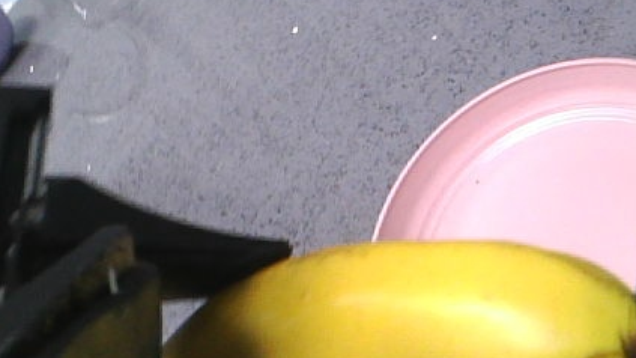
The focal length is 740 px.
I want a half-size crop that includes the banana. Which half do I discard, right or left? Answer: Left
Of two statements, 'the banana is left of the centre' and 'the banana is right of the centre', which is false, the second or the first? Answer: The first
